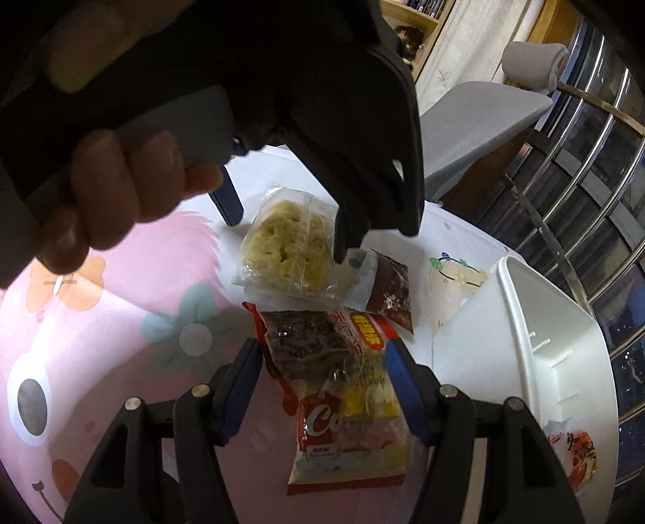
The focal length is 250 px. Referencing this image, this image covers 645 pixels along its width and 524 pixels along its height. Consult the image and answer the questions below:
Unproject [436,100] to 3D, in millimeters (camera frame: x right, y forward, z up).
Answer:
(387, 617, 609)

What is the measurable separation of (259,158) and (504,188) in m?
0.68

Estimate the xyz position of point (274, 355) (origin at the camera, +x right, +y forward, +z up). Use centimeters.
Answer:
(-2.3, 11.0, -3.6)

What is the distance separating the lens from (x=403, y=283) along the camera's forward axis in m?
0.19

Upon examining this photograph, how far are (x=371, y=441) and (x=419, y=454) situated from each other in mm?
51

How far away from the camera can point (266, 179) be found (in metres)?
0.25

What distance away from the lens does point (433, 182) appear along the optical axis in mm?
411

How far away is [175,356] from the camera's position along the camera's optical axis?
0.12 m

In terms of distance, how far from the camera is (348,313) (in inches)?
5.83

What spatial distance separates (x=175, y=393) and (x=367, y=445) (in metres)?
0.11

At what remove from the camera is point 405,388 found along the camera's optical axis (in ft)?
0.29

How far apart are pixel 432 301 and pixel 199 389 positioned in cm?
19.8

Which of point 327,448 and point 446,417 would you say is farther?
point 327,448

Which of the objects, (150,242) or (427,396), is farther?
(150,242)

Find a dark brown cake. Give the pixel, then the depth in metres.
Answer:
(307, 341), 0.123 metres

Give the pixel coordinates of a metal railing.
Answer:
(585, 161)

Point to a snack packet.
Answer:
(577, 456)

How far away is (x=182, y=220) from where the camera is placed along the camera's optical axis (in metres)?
0.18

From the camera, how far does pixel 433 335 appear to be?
187mm

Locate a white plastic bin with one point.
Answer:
(536,335)

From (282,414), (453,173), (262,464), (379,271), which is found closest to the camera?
(262,464)
